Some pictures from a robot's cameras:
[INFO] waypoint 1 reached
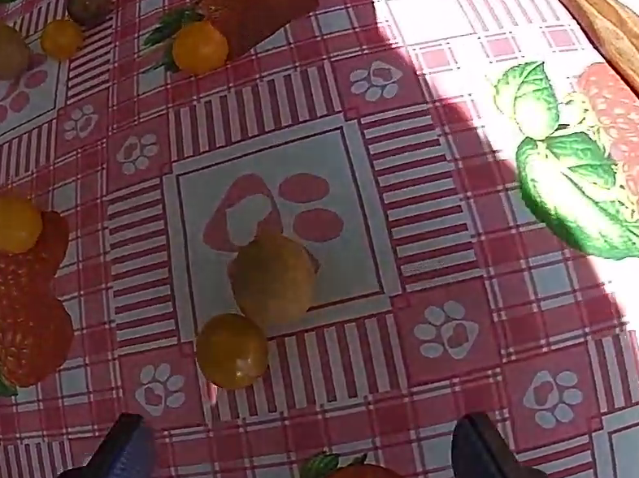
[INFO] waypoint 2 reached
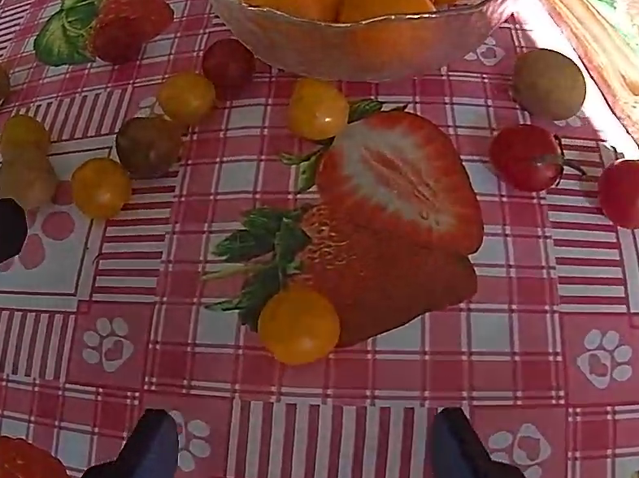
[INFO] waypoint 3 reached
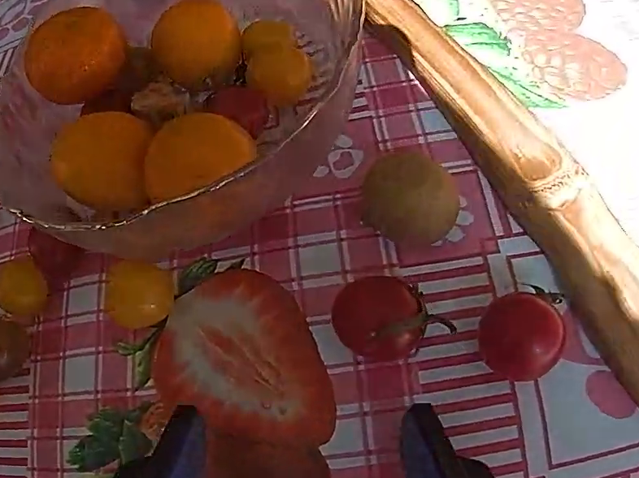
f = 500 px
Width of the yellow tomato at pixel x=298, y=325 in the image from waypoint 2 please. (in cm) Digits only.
2.1
